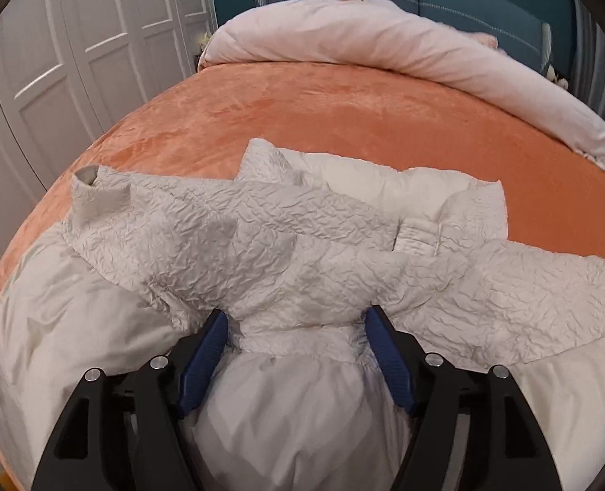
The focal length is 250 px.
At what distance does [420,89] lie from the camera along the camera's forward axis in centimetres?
46.0

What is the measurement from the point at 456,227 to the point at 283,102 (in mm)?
362

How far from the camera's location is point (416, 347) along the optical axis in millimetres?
80

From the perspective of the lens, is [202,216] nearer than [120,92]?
Yes

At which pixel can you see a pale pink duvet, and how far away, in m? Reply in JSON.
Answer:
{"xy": [397, 50], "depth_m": 0.484}

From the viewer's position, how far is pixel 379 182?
17.5cm

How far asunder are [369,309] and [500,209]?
0.471ft

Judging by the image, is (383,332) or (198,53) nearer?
(383,332)

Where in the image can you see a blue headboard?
(478, 10)

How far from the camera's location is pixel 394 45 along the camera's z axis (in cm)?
47.7

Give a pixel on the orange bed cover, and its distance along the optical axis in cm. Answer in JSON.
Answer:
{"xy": [336, 107], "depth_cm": 36.2}

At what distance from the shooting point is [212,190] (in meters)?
0.132

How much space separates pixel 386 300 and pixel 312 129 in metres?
0.267

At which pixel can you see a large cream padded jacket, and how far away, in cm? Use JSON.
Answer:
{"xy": [278, 242], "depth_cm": 12.0}

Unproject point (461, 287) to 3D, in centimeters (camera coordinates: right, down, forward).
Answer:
(8.5, 2.2, 11.4)

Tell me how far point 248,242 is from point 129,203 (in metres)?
0.097

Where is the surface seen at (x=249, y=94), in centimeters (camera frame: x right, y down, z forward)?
(-10.3, -30.1, 42.7)

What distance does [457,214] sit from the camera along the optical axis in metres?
0.150

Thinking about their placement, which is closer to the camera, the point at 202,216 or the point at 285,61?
the point at 202,216

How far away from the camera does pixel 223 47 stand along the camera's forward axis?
61.2 centimetres

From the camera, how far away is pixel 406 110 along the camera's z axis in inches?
14.25
